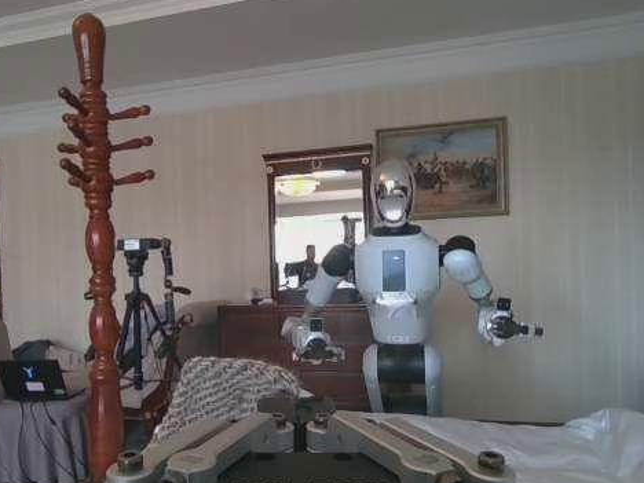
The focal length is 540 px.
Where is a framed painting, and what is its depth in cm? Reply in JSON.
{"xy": [456, 160], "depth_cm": 339.9}
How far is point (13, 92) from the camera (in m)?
4.021
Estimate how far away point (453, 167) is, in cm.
340.3
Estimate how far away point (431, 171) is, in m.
3.443
